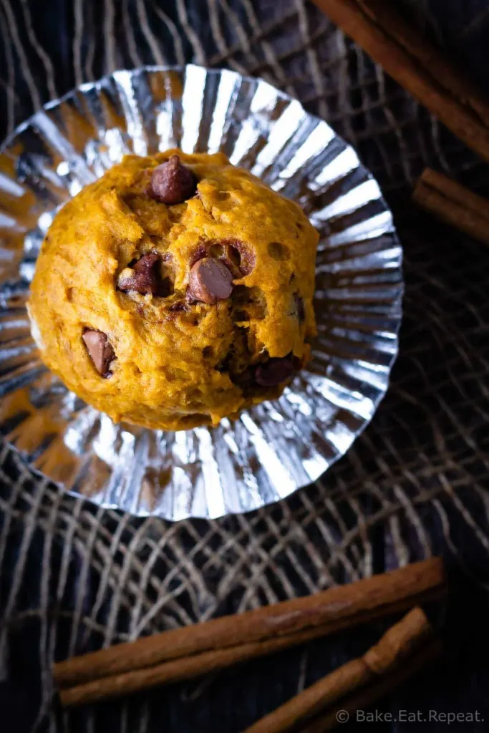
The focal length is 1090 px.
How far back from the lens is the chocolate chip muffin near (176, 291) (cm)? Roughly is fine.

21 cm

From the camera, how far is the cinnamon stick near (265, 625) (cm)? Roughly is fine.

26 cm

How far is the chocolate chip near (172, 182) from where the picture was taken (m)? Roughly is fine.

0.22 m

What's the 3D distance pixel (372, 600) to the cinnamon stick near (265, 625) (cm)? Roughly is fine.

3 cm

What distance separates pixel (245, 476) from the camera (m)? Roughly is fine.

0.25 m

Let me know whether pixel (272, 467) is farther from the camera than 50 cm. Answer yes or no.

no

